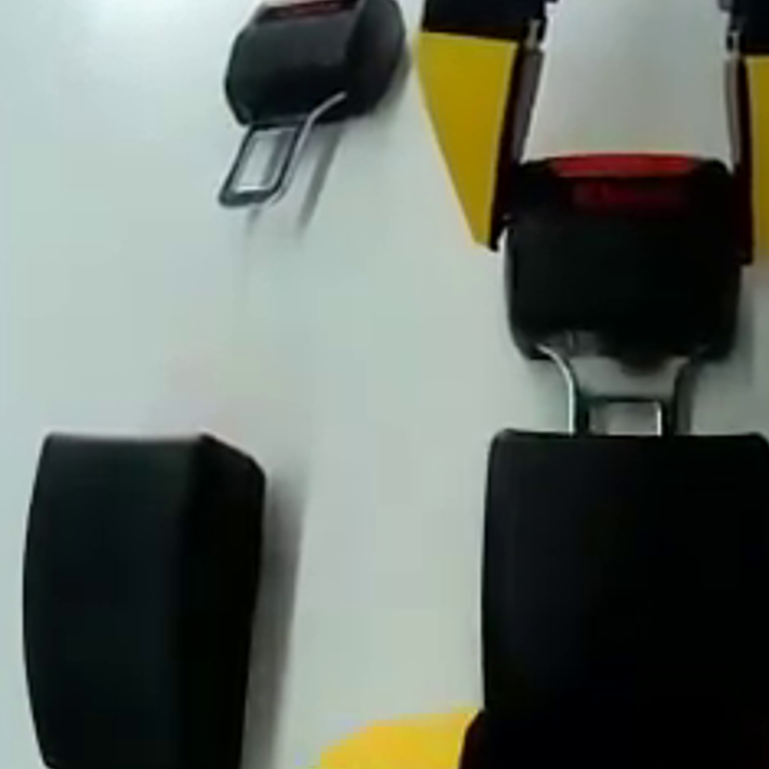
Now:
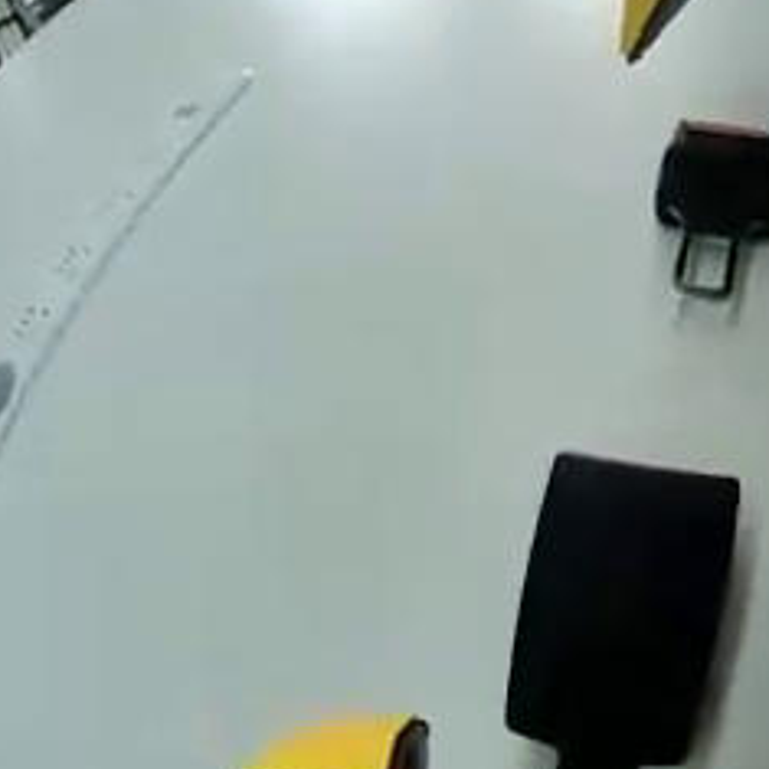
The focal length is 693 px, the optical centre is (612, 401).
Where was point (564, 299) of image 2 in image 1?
[134, 244]
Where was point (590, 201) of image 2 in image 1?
[182, 124]
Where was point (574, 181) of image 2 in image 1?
[172, 107]
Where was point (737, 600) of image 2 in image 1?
[283, 585]
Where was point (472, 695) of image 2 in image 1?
hidden
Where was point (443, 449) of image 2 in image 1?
[19, 444]
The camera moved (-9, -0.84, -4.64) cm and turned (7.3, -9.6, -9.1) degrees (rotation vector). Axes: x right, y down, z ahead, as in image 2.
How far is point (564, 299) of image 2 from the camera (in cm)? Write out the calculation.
In image 1: (134, 244)
Lens distortion: too large to triangulate
Depth by eye ≈ 24.4 cm
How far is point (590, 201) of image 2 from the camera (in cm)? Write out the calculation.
In image 1: (182, 124)
Lens distortion: too large to triangulate
Depth by eye ≈ 27.0 cm
